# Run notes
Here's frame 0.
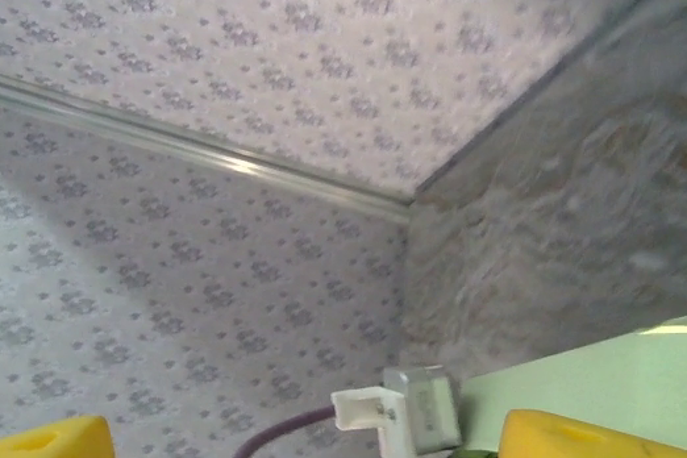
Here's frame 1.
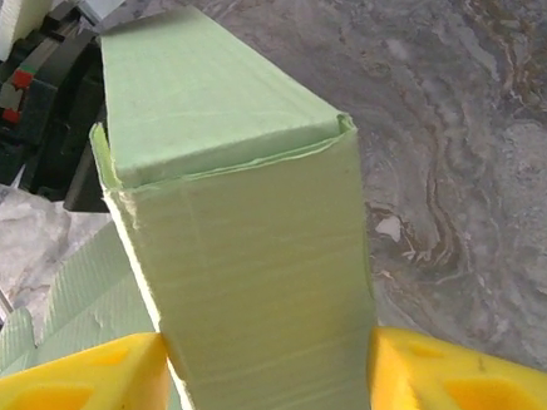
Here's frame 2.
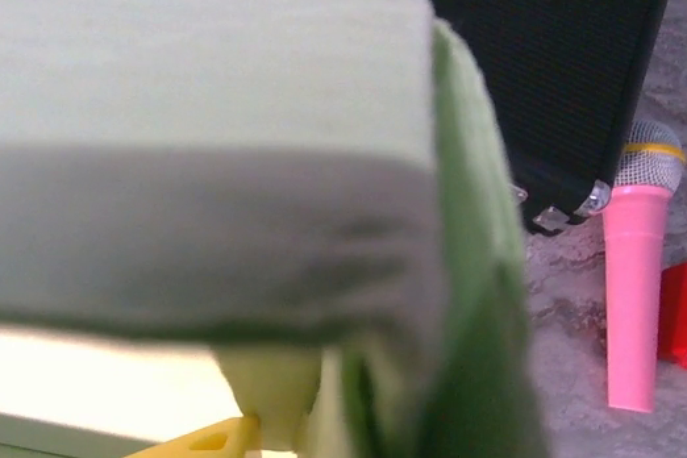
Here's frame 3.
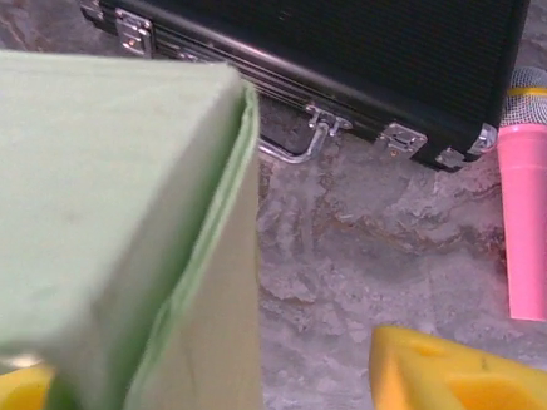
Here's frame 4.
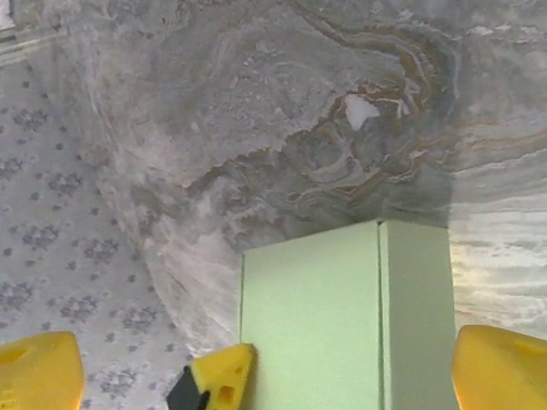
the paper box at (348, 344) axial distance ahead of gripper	0.10 m.
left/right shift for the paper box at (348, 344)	Right 0.04 m.
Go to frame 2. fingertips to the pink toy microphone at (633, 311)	0.28 m.
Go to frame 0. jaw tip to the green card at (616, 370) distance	0.12 m.
